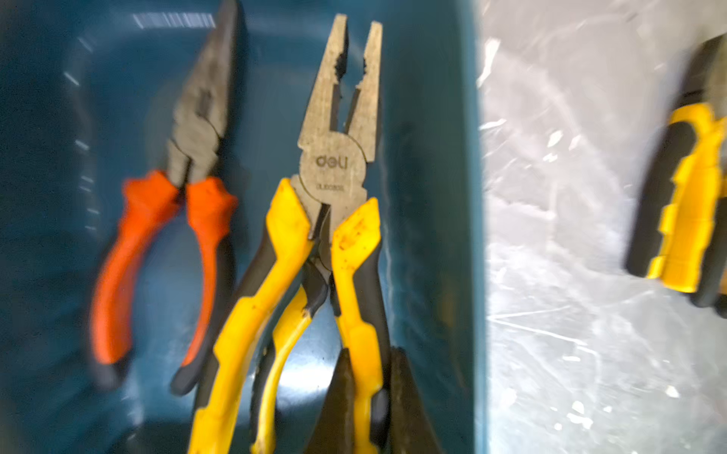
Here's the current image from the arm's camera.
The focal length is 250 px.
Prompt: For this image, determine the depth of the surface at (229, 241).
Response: 11.5 cm

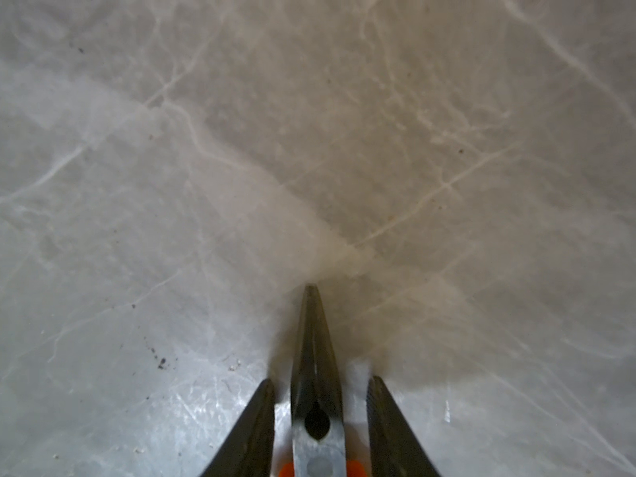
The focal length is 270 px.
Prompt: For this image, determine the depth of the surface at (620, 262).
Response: 9.0 cm

